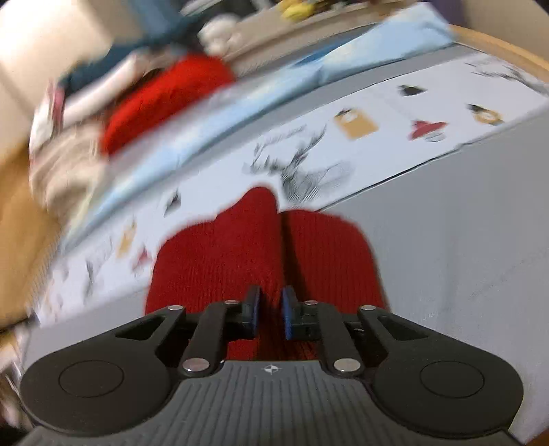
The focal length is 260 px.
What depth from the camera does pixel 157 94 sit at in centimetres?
73.1

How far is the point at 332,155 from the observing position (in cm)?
42.0

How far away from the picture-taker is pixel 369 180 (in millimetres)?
347

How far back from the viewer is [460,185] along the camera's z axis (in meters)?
0.263

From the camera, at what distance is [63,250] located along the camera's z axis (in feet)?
3.003

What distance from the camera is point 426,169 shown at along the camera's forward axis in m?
0.306

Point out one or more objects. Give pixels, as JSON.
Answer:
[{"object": "garment", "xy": [268, 254]}]

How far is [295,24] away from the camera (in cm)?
100.4

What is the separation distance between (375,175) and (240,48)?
3.839 feet

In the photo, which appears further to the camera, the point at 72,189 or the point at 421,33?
the point at 72,189

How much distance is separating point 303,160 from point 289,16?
3.651 ft

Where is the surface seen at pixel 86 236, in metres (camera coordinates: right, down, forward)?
(-0.771, 0.027, 0.859)

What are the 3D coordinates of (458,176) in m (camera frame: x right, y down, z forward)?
(0.249, -0.071, 0.271)

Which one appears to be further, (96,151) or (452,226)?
(96,151)

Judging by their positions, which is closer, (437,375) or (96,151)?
(437,375)

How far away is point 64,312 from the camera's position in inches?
23.59

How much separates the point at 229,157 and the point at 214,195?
5.02 inches

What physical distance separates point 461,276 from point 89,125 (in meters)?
1.295
